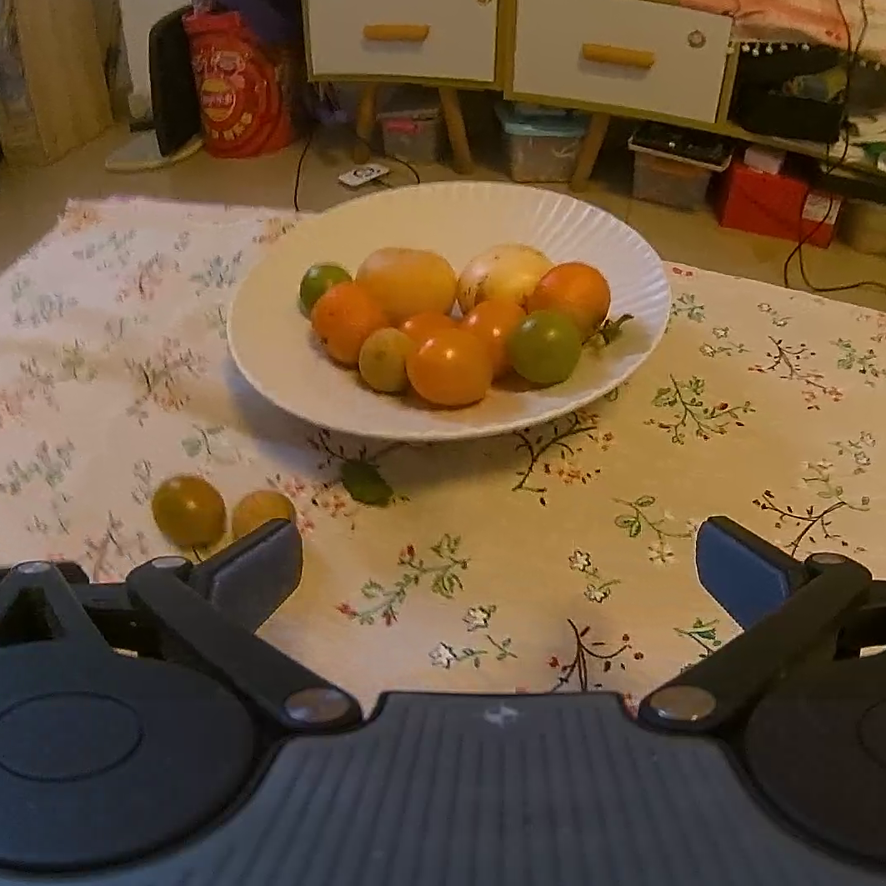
Could you tell me whether the small yellow-orange round fruit at (451, 367) would fit into a gap 0.01 meters wide? Answer in JSON. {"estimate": false}
How wide is the tomato at (543, 345) from the gripper's point of view, in metres? Answer in JSON. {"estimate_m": 0.028}
Depth of the tomato at (543, 345) from the viewer, in metres? Answer in JSON. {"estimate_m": 0.241}
For this image, determine the depth of the small yellow-brown round fruit at (187, 503). Use metres. Answer in JSON. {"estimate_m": 0.215}
Work out how far the small yellow-orange round fruit at (451, 367) is from the camera's viewpoint. Use metres. Answer in JSON. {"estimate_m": 0.232}
